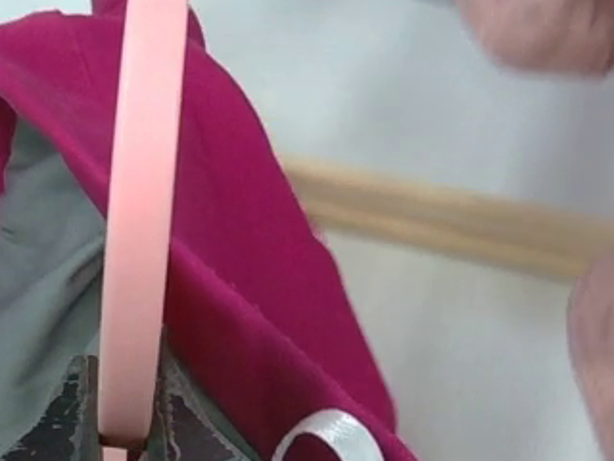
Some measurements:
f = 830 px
depth of the surface at 133,337
Answer in a sentence.
It's roughly 3.9 inches from the lens.
In this picture, how far from the camera is the surface at 296,412? Answer in a sentence.
The camera is 7.6 inches from the surface at 296,412.
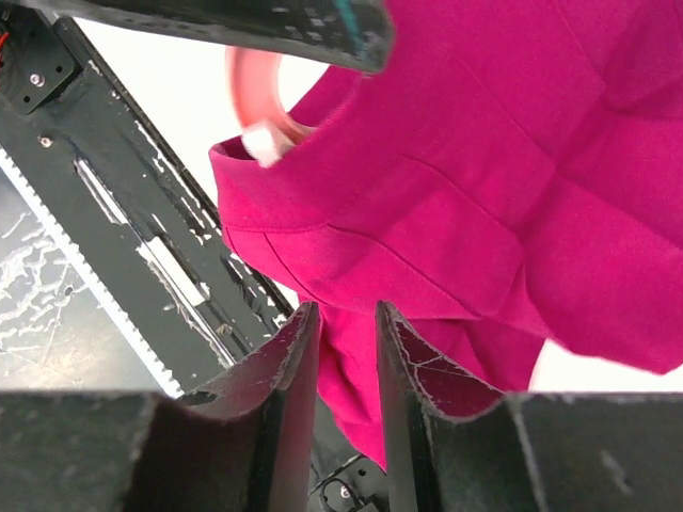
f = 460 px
depth of the surface at 31,24
Answer in a sentence.
It's roughly 16.0 inches from the lens.
In this picture, how far from the camera is the surface at 250,289? Answer in a sentence.
The camera is 15.5 inches from the surface at 250,289.
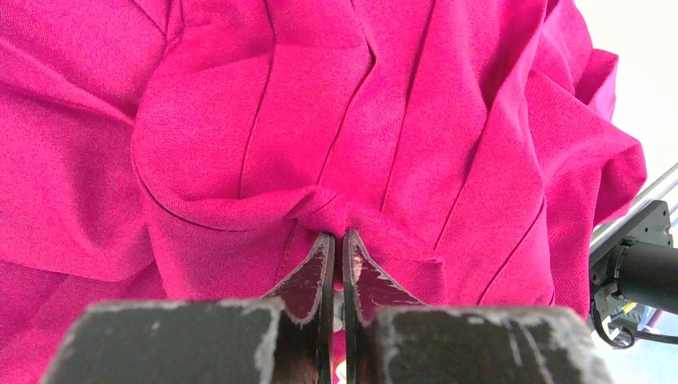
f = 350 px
depth of the surface at 251,29
Answer in a sentence.
It's roughly 6.1 inches from the lens.
In this picture, how far from the camera is the surface at 99,103? Answer in a sentence.
The camera is 5.2 inches from the surface at 99,103.
